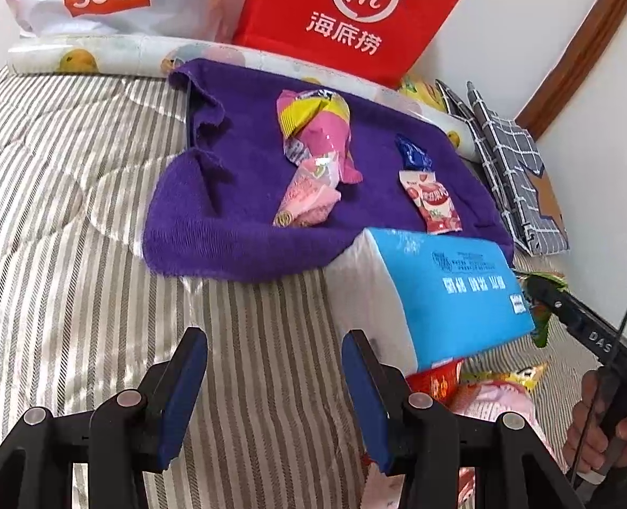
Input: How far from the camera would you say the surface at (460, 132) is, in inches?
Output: 17.9 in
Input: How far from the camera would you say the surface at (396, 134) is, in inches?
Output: 15.0 in
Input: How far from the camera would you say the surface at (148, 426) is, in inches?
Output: 2.5 in
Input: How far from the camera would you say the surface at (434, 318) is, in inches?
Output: 6.6 in
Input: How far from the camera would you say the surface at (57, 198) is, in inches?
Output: 6.6 in
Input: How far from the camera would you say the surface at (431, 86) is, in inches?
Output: 20.3 in
